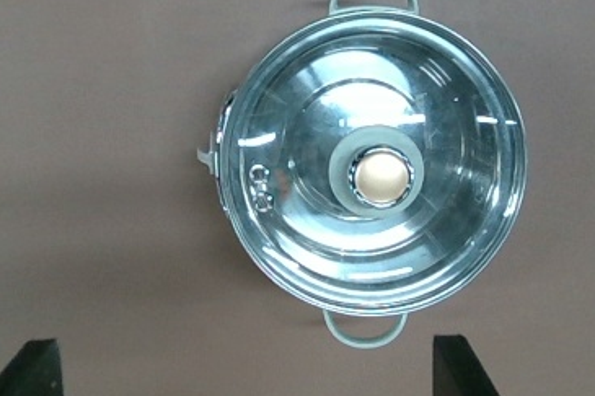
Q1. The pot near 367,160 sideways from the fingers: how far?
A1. Roughly 6.9 cm right.

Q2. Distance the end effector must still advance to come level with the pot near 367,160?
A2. Approx. 28.6 cm.

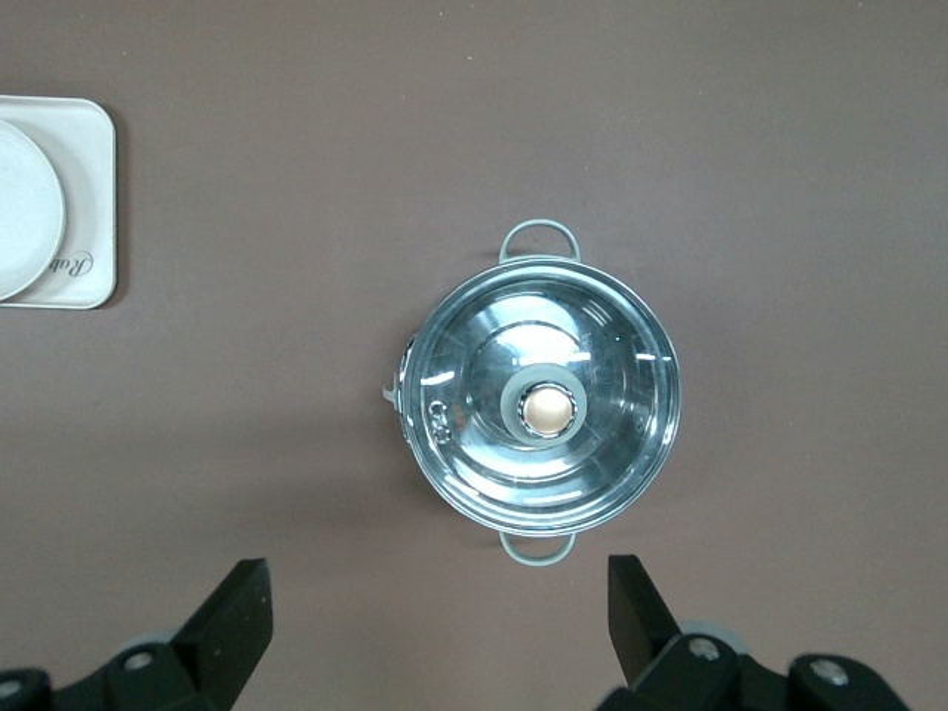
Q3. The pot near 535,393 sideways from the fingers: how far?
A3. Roughly 5.9 cm right.

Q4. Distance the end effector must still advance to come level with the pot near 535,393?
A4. Approx. 28.6 cm.

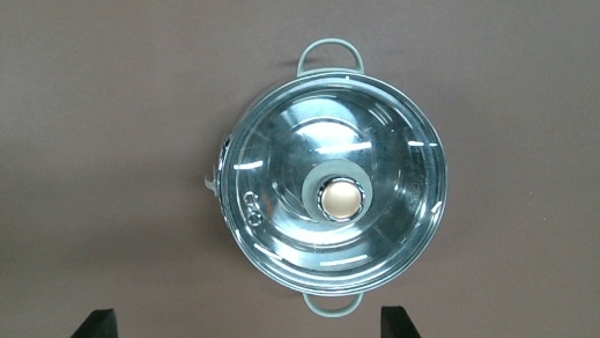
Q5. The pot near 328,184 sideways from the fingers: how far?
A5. Roughly 6.1 cm right.

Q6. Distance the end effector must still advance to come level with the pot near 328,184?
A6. Approx. 26.9 cm.

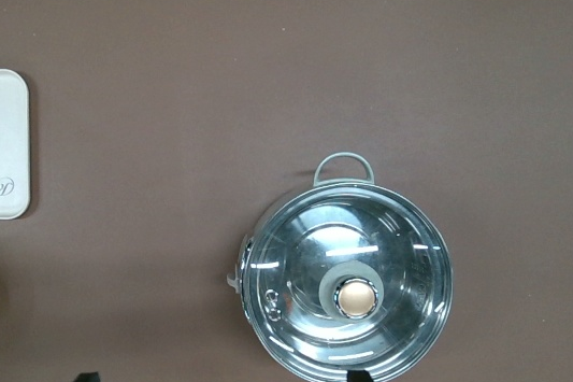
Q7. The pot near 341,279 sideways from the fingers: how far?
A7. Roughly 10.9 cm right.

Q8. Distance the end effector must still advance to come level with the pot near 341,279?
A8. Approx. 27.8 cm.

